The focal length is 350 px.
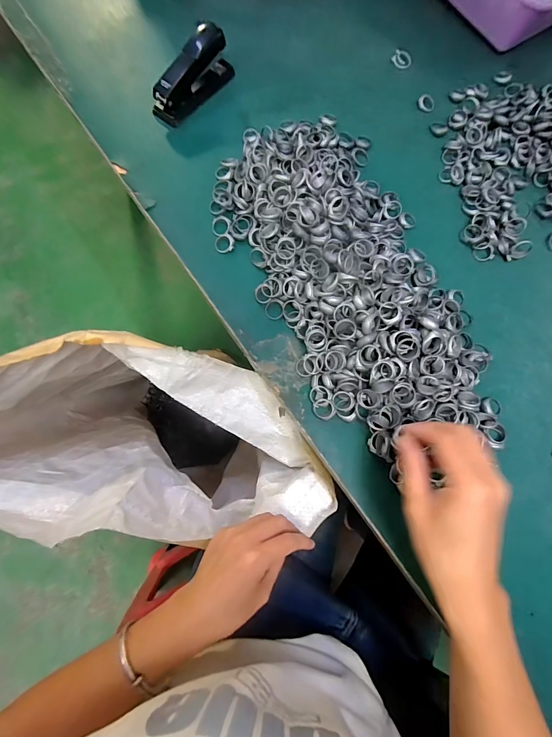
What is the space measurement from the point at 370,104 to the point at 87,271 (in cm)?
107.6

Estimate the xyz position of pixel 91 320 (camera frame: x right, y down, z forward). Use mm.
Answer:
(-636, -165, 1205)

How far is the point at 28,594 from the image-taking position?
0.98 metres

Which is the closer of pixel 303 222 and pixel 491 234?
pixel 303 222

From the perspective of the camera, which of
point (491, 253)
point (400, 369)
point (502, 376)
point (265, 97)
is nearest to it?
point (400, 369)

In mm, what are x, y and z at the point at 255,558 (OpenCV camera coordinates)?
(-17, 155, 285)

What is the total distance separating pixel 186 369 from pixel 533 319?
1.362 ft

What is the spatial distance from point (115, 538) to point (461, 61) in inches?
51.28

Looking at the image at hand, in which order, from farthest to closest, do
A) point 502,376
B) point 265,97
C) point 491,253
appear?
point 265,97 > point 491,253 > point 502,376

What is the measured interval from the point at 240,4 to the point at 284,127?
258 mm

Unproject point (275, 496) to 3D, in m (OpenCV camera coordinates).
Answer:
(0.000, 0.143, 0.390)

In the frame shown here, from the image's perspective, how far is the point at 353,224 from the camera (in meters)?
0.39

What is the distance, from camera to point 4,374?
43.0 cm

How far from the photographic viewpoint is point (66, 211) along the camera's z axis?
128.3 cm

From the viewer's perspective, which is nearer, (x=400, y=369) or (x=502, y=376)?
(x=400, y=369)

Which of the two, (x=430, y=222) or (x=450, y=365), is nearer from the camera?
(x=450, y=365)

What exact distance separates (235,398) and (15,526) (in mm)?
259

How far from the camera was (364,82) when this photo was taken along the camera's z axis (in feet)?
1.66

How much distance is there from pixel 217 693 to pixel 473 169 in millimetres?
601

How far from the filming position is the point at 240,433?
17.31 inches

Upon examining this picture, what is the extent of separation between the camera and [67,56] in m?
0.49

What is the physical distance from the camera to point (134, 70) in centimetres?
49.1

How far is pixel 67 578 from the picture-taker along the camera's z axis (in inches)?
38.73
